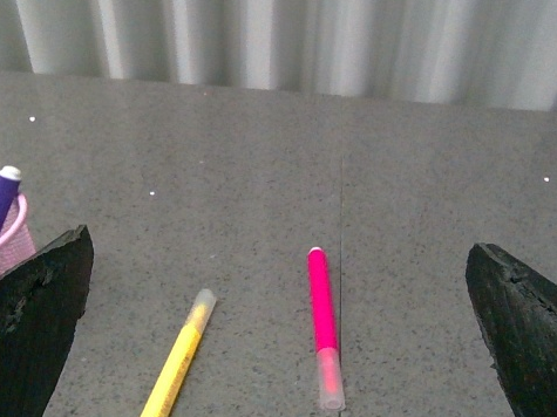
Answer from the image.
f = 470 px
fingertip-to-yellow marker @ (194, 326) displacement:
4.4 centimetres to the left, 20.9 centimetres down and 14.9 centimetres forward
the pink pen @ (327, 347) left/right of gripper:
right
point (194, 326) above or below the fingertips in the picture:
below
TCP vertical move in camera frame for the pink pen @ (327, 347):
down
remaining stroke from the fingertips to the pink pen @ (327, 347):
13.4 centimetres
